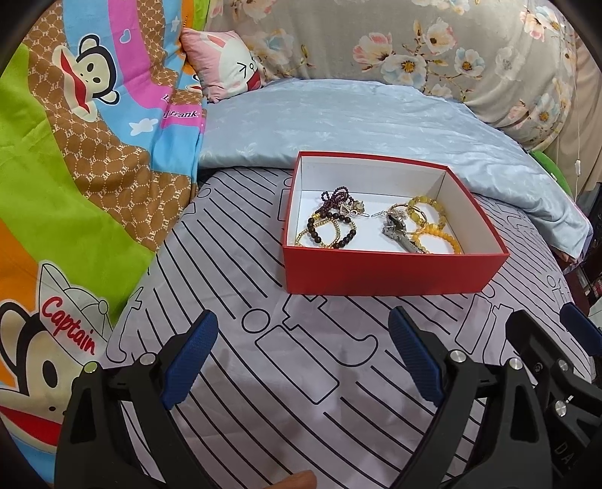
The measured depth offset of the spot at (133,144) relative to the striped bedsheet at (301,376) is 13 cm.
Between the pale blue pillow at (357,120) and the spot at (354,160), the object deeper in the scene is the pale blue pillow at (357,120).
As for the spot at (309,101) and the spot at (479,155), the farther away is the spot at (309,101).
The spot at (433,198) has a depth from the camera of 32 cm.
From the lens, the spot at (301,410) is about 14 cm away.
